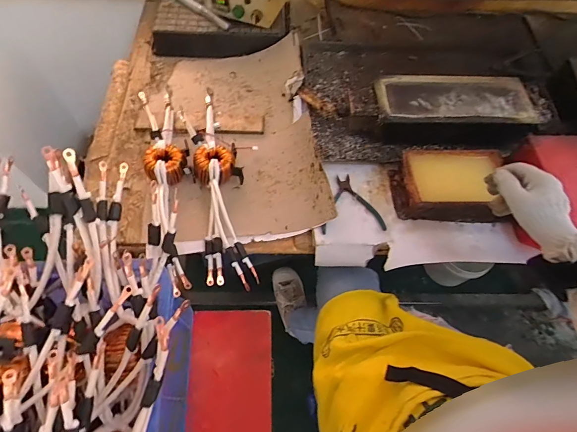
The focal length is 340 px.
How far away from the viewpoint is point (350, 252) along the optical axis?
693mm

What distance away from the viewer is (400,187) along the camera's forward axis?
74.2cm

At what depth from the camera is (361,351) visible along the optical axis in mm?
589

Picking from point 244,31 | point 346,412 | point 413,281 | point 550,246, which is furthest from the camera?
point 413,281

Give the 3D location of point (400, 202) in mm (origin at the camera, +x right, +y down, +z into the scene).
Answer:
(236, -28, 728)

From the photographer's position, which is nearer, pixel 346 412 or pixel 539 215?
pixel 539 215

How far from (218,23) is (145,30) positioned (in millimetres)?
231

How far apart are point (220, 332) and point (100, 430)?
0.827 ft

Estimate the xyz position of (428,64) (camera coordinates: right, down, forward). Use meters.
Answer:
(0.420, -0.455, 1.033)

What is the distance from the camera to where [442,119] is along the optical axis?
29.18 inches

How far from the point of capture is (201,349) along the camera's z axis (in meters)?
0.66

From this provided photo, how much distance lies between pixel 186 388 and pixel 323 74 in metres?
0.79

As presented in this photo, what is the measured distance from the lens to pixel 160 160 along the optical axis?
707 mm

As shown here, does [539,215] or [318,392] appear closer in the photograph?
[539,215]

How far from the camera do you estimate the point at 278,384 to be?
1.24 meters

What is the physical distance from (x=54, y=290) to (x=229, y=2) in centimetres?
78.6

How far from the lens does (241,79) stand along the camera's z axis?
925 millimetres

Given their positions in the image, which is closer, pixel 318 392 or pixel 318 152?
pixel 318 392

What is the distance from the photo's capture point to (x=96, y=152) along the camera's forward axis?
0.78 m

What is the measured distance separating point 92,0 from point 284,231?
103.3 centimetres

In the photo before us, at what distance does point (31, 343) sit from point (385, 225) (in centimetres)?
60.2

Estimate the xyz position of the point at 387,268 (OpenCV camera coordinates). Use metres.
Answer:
(0.193, 0.102, 0.669)

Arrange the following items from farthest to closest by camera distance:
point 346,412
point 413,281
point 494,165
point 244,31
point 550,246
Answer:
1. point 413,281
2. point 244,31
3. point 494,165
4. point 346,412
5. point 550,246
